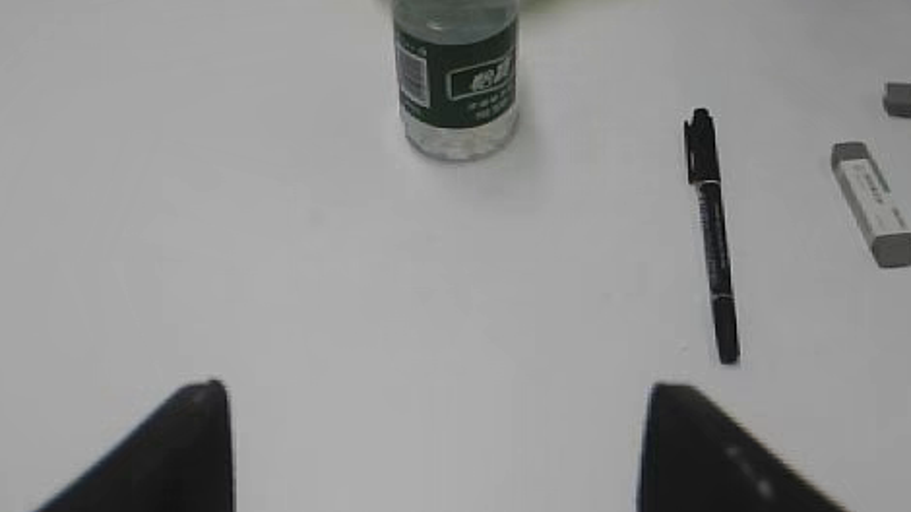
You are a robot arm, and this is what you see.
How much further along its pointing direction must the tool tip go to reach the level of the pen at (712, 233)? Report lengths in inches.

Looks like 11.6 in.

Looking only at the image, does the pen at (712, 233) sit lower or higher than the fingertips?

In the image, the pen at (712, 233) appears higher than the fingertips.

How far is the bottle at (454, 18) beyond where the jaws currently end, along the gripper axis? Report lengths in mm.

312 mm or so.

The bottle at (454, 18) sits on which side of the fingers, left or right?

Right, that's it.

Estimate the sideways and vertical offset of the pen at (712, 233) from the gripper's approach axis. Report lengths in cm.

You'd move 13.0 cm to the right and 9.4 cm down.

